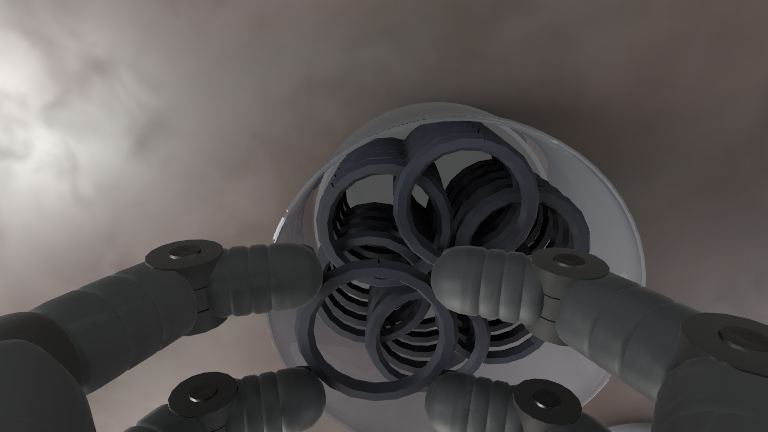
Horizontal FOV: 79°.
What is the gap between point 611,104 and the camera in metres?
0.176

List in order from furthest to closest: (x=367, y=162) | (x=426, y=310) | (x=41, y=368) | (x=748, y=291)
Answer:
(x=748, y=291) > (x=426, y=310) > (x=367, y=162) > (x=41, y=368)

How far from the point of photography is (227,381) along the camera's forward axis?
117 millimetres

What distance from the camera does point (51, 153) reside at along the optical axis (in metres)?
0.186

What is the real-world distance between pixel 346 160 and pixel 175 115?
0.244 feet

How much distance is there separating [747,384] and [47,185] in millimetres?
229

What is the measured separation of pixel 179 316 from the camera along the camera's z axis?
9.2 centimetres

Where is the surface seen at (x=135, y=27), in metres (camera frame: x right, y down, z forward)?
(-0.091, -0.069, 0.170)

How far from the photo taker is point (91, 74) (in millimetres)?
175

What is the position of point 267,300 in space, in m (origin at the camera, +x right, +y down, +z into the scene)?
(-0.026, 0.019, 0.102)

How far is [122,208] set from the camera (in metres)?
0.193

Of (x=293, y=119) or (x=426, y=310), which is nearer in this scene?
(x=426, y=310)

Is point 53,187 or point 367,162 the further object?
point 53,187

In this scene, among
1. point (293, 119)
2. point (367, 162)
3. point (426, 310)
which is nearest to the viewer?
point (367, 162)

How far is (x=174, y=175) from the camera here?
0.617 ft

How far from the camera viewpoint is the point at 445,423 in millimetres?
115

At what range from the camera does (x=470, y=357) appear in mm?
160

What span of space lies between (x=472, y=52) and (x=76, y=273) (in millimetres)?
191

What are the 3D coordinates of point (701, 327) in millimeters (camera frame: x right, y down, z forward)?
(51, 18, 75)

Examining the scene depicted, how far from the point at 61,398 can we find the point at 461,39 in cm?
15.7

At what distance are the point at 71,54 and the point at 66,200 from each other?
0.059 meters

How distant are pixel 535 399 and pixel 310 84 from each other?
0.130 metres

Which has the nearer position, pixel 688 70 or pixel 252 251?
pixel 252 251
